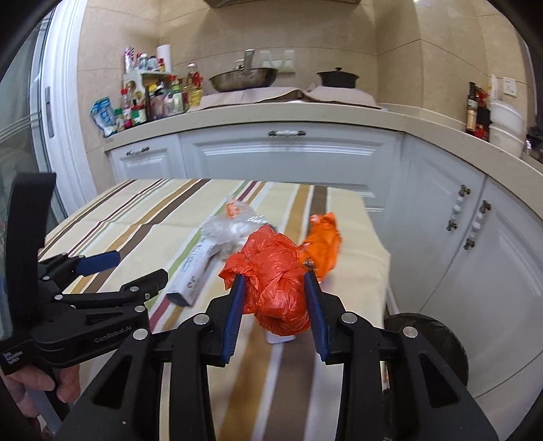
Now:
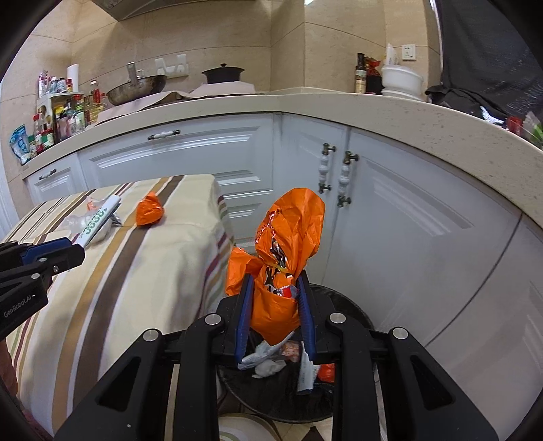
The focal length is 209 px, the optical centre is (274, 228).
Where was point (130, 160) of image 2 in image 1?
[243, 153]
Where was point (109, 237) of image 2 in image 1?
hidden
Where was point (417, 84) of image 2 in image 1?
[520, 125]
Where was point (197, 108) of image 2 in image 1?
[324, 113]
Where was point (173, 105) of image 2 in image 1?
[299, 104]
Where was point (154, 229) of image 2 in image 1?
hidden
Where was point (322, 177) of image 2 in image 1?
[454, 216]
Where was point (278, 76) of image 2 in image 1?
[388, 88]
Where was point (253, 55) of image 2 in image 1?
[360, 62]
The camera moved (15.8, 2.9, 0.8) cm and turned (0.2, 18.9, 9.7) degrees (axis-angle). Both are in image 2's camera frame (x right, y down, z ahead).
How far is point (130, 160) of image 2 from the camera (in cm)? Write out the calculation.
Match in image 1: (243, 153)
Lens distortion: too large to triangulate
Estimated depth ≈ 59.0 cm
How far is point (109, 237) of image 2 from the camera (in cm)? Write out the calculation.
Match in image 1: hidden, so can't triangulate
Estimated depth ≈ 23.8 cm
